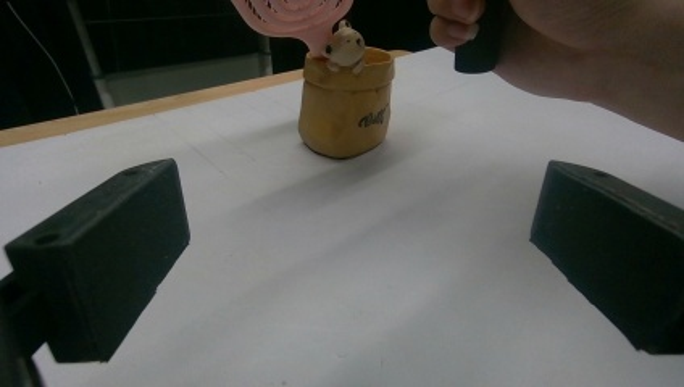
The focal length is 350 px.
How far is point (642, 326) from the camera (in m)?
0.068
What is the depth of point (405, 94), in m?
0.444
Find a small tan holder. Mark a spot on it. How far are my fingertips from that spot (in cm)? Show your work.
Where the fingertips would meet: pixel (358, 178), depth ≈ 10.8 cm
Small tan holder: pixel (346, 99), depth ≈ 27.4 cm
Forward = object depth − fingertip depth = 27.4 − 10.8 = 16.6 cm
Right of the fingertips ≈ -0.2 cm
Down from the fingertips ≈ -7.0 cm
Total distance = √(forward² + right² + down²) = √(16.6² + (-0.2)² + (-7.0)²) = 18.0 cm
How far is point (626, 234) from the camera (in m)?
0.071
